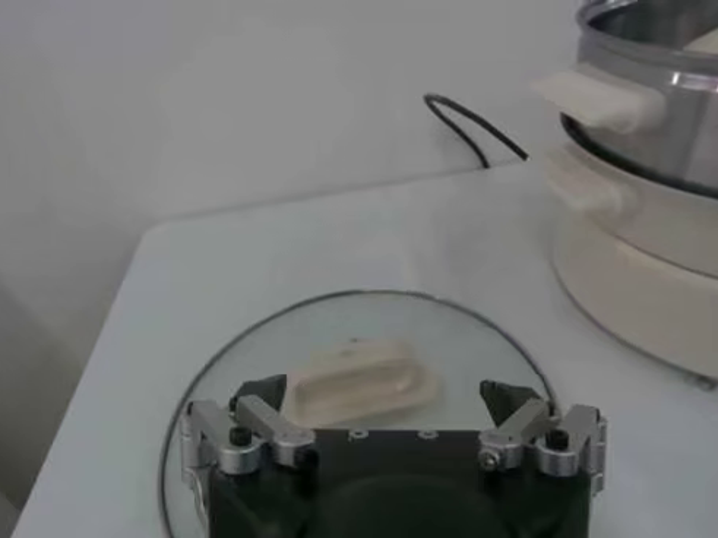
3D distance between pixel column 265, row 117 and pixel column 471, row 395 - 38.7 cm
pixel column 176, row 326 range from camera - 45.3 cm
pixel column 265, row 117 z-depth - 55.7 cm
